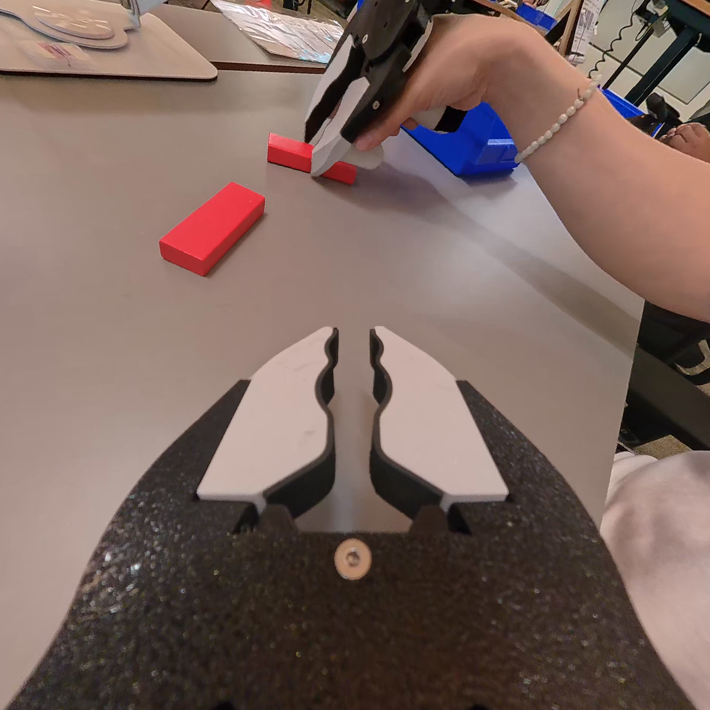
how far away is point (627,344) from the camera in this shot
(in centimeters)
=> 33cm
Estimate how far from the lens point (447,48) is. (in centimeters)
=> 23cm
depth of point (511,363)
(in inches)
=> 10in
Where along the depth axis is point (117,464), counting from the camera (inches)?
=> 5in
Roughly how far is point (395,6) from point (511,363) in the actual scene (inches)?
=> 11in
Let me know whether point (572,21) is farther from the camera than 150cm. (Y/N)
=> N
